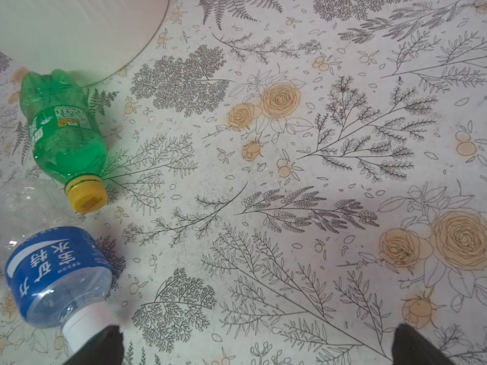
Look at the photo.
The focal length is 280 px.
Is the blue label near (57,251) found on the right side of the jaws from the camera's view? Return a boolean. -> false
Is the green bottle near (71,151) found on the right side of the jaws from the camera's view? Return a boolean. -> false
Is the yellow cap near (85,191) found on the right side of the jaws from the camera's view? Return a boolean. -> false
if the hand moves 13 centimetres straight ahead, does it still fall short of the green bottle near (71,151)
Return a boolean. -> true
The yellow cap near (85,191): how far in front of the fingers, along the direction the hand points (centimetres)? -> 15.5 centimetres
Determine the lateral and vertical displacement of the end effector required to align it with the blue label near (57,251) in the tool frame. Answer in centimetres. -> left 14.9 centimetres; down 4.9 centimetres
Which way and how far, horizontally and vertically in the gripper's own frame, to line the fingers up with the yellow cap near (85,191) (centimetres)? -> left 14.9 centimetres; down 2.8 centimetres
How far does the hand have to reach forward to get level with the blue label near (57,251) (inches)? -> 4.2 inches
